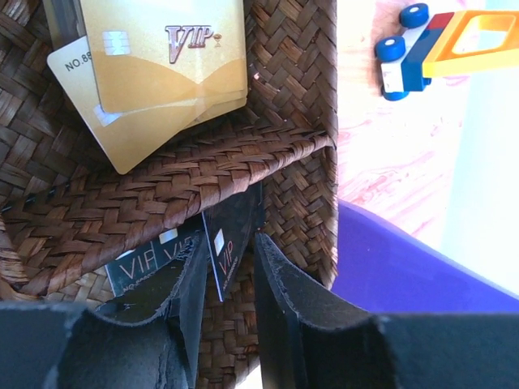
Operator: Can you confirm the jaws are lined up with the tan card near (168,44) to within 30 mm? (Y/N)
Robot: N
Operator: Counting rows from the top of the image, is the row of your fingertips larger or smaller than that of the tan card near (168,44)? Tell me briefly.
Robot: The row number is larger for the fingertips.
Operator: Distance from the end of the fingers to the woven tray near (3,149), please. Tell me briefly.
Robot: Something like 100 mm.
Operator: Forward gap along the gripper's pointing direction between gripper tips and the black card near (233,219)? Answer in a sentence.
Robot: It's 36 mm.
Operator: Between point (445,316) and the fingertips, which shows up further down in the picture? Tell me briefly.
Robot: Point (445,316) is further down in the picture.
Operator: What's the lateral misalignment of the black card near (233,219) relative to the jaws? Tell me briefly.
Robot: Around 1 mm to the right.
